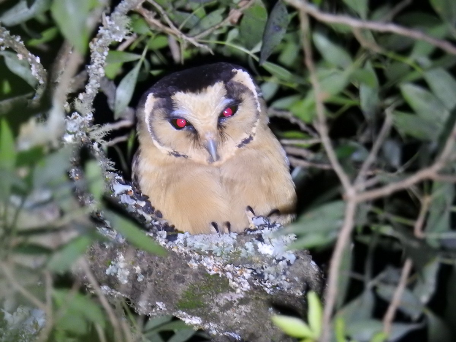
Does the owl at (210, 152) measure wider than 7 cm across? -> yep
